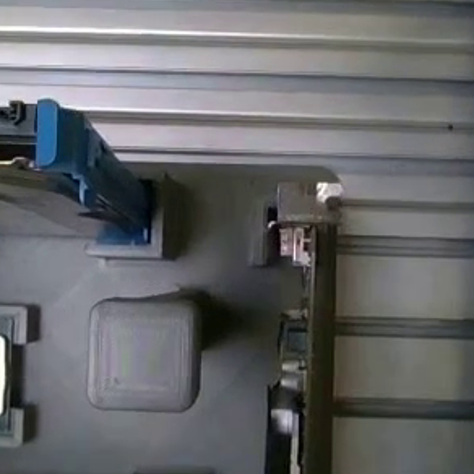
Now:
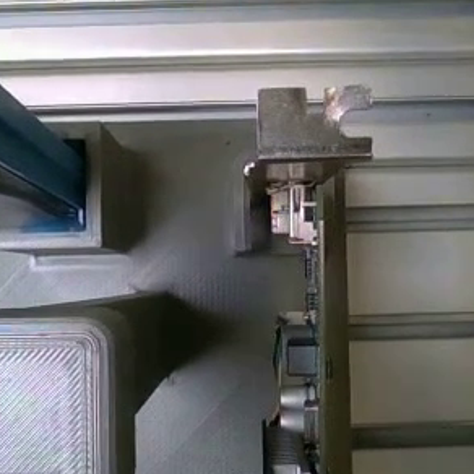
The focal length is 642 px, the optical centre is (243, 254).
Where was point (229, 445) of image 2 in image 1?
[241, 406]
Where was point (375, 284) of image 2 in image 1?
[356, 294]
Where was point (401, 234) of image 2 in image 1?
[378, 257]
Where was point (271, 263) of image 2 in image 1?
[278, 274]
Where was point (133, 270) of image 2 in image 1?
[178, 273]
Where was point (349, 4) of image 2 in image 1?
[348, 82]
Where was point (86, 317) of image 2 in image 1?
[180, 304]
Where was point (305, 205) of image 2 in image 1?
[304, 240]
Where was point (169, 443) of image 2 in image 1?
[197, 402]
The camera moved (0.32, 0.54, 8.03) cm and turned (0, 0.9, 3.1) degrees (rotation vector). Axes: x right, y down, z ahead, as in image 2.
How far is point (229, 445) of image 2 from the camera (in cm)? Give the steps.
In image 1: (241, 406)
Lens distortion: small
With the camera's turn undone = (241, 406) rotated by (0, -0.9, -3.1) degrees = (239, 406)
Disparity in y = 406 - 445 = -39 px
Pixels from centre = 406 - 254 = 152 px
Depth = (focal length * move down - pixels from centre * move ahead) / disparity = (642 * 0.54 - 152 * 8.03) / (-39) = (346.68 - 1220.56) / (-39) = -873.88 / (-39) = 22.4 cm
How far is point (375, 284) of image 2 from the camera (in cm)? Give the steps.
In image 1: (356, 294)
Lens distortion: small
With the camera's turn undone = (356, 294) rotated by (0, -0.9, -3.1) degrees = (348, 288)
Disparity in x = 348 - 375 = -27 px
Pixels from centre = 348 - 243 = 105 px
Depth = (focal length * move right - pixels from centre * move ahead) / disparity = (642 * 0.32 - 105 * 8.03) / (-27) = (205.44 - 843.15) / (-27) = -637.71 / (-27) = 23.6 cm
